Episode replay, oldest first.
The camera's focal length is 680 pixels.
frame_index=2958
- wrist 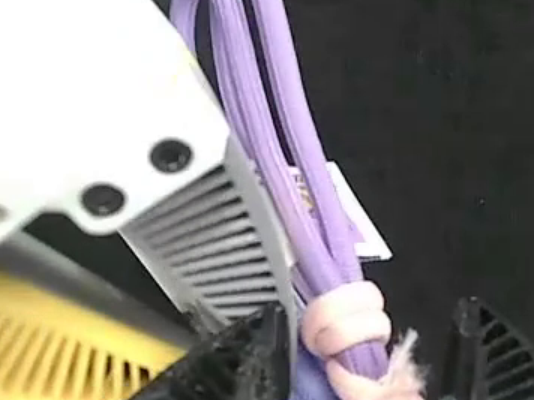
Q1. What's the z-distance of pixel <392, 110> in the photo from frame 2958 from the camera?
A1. 13.9 inches from the camera.

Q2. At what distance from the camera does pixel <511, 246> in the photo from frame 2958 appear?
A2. 14.6 inches.

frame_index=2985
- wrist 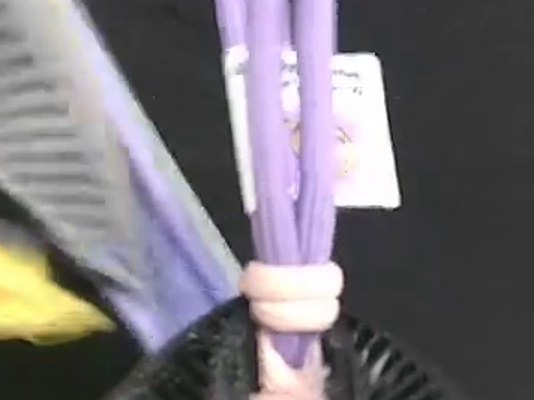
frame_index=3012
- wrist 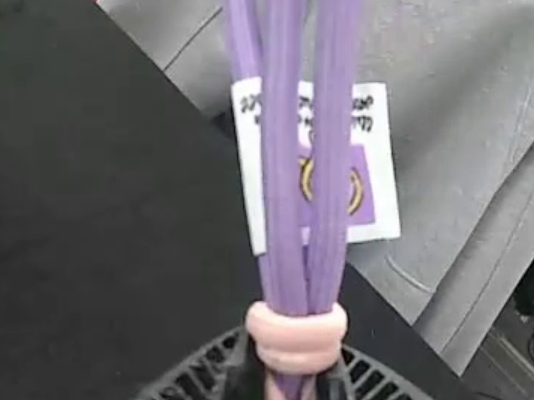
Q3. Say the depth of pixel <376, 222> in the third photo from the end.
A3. Close to 13.6 inches.

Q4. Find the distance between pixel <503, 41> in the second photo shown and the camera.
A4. Around 14.9 inches.

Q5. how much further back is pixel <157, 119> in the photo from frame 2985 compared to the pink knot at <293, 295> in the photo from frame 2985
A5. It's 7.4 inches farther away.

